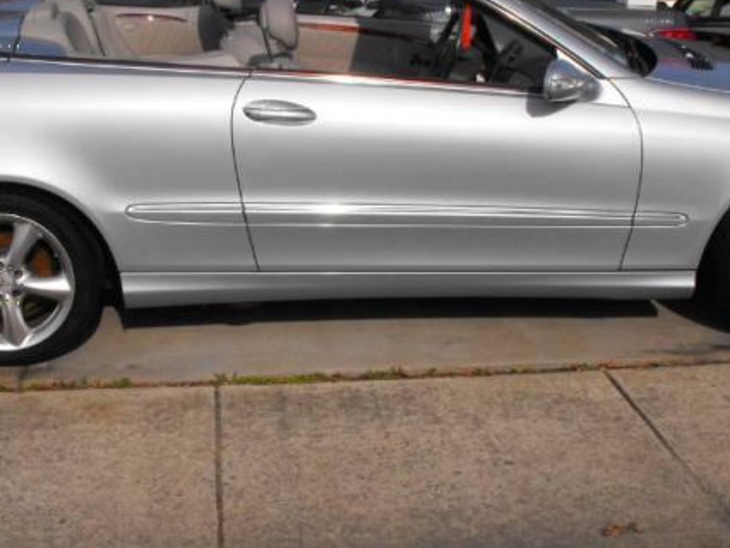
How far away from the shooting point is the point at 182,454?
4.25m

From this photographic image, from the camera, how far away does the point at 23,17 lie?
516cm

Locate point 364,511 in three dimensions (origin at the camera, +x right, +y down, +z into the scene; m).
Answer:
(0.00, 0.67, 3.90)

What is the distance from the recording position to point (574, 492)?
401 cm

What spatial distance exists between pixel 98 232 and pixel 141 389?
576 mm

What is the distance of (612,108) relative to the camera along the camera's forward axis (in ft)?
16.0

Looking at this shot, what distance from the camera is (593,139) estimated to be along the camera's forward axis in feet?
16.0

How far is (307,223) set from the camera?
4.82 m

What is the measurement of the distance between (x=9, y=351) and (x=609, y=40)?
104 inches

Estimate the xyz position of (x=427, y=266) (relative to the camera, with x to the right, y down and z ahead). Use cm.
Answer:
(23, -3, 493)

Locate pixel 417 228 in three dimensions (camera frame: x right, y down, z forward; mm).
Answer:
(186, -162, 4849)

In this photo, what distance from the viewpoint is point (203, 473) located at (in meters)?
4.12

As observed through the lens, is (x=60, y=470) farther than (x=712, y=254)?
No

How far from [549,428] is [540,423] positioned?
0.05 m

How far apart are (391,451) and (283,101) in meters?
1.30

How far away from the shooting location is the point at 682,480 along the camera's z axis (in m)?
4.08

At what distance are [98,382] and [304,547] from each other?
135 cm

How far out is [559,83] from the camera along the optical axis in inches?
187

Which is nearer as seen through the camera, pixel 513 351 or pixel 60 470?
pixel 60 470

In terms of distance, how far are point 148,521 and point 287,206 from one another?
1.38 meters
